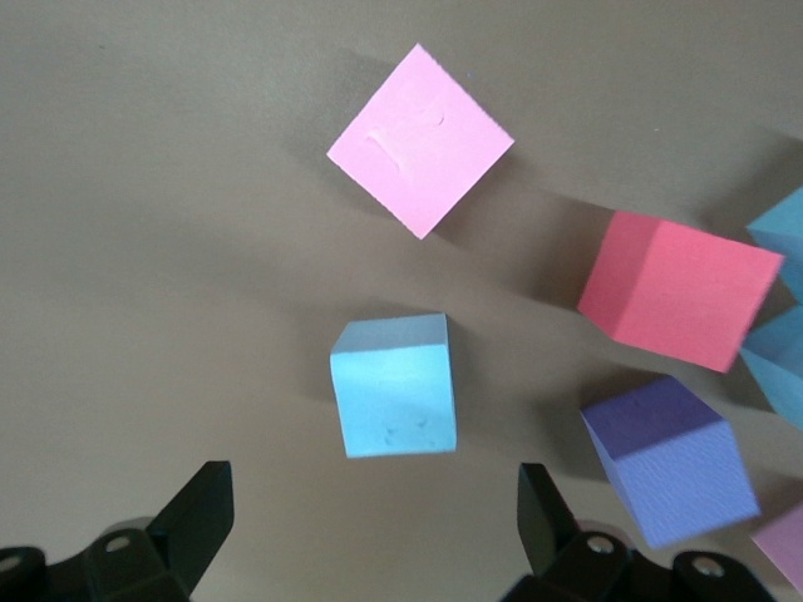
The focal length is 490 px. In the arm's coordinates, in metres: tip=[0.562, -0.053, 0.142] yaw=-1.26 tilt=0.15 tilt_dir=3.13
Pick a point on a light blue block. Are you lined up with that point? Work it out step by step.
Light blue block: at (392, 370)
Going straight down, the gripper lands at: (393, 388)
Offset right in the picture ≈ 0.000 m
Offset up in the picture ≈ 0.009 m
Picture right, in the arm's axes = (cos(yaw), sin(yaw)) = (cos(-1.26), sin(-1.26)) = (0.306, -0.952)
Picture up, in the arm's axes = (-sin(yaw), cos(yaw)) = (0.952, 0.306)
Move = offset right · picture right + offset up · picture up = 0.000 · (0.306, -0.952) + 0.009 · (0.952, 0.306) = (0.009, 0.003) m
New position = tip + move = (0.562, -0.053) + (0.009, 0.003) = (0.571, -0.050) m
Distance to move = √(0.009² + 0.003²) = 0.009 m
Lined up (within 0.02 m)? 0.009 < 0.02, so yes
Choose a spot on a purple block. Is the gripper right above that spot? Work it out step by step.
Purple block: at (668, 450)
Going straight down, the gripper lands at: (393, 388)
Offset right in the picture ≈ 0.143 m
Offset up in the picture ≈ -0.035 m
Picture right, in the arm's axes = (cos(yaw), sin(yaw)) = (cos(-1.26), sin(-1.26)) = (0.306, -0.952)
Picture up, in the arm's axes = (-sin(yaw), cos(yaw)) = (0.952, 0.306)
Move = offset right · picture right + offset up · picture up = 0.143 · (0.306, -0.952) + (-0.035) · (0.952, 0.306) = (0.010, -0.147) m
New position = tip + move = (0.562, -0.053) + (0.010, -0.147) = (0.572, -0.200) m
Distance to move = √(0.010² + (-0.147)²) = 0.147 m
Lined up (within 0.02 m)? 0.147 ≥ 0.02, so no
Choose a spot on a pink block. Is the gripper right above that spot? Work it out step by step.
Pink block: at (422, 143)
Going straight down, the gripper lands at: (393, 388)
Offset right in the picture ≈ 0.016 m
Offset up in the picture ≈ 0.119 m
Picture right, in the arm's axes = (cos(yaw), sin(yaw)) = (cos(-1.26), sin(-1.26)) = (0.306, -0.952)
Picture up, in the arm's axes = (-sin(yaw), cos(yaw)) = (0.952, 0.306)
Move = offset right · picture right + offset up · picture up = 0.016 · (0.306, -0.952) + 0.119 · (0.952, 0.306) = (0.118, 0.021) m
New position = tip + move = (0.562, -0.053) + (0.118, 0.021) = (0.680, -0.032) m
Distance to move = √(0.118² + 0.021²) = 0.120 m
Lined up (within 0.02 m)? 0.120 ≥ 0.02, so no
